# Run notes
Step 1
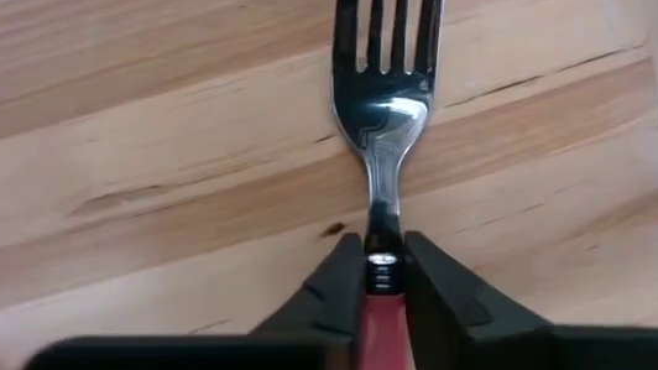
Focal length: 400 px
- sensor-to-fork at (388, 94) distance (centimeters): 9.6
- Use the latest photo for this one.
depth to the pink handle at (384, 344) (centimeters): 9.8
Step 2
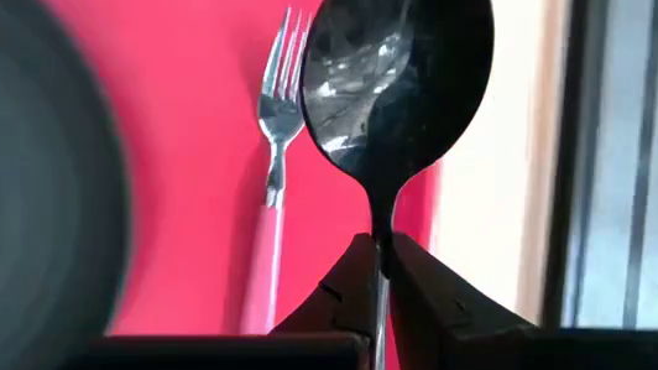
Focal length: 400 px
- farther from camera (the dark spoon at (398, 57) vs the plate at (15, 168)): plate
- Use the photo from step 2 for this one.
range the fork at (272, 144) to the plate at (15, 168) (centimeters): 11.7
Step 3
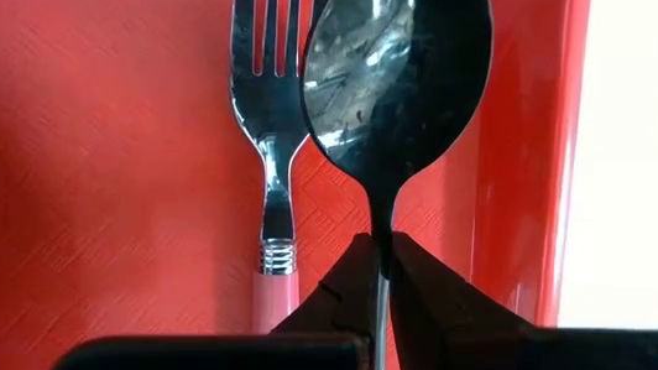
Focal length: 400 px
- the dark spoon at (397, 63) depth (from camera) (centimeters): 9.1
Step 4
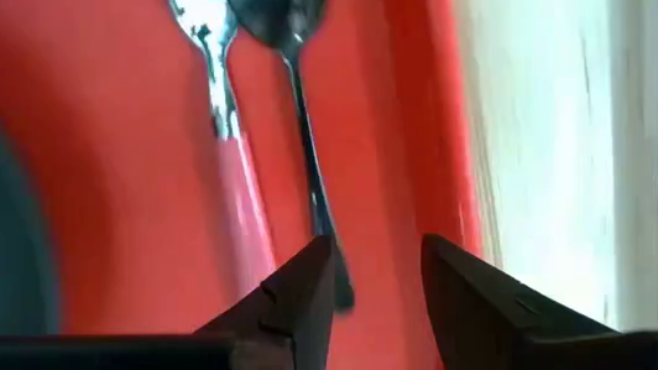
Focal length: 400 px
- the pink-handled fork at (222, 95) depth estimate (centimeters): 16.0
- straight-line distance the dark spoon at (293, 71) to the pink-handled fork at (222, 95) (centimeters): 3.1
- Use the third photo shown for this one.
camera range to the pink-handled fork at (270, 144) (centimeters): 11.3
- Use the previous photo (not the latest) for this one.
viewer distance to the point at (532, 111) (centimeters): 12.5
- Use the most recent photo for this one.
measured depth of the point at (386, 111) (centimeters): 17.2
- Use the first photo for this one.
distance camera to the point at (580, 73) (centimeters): 9.6
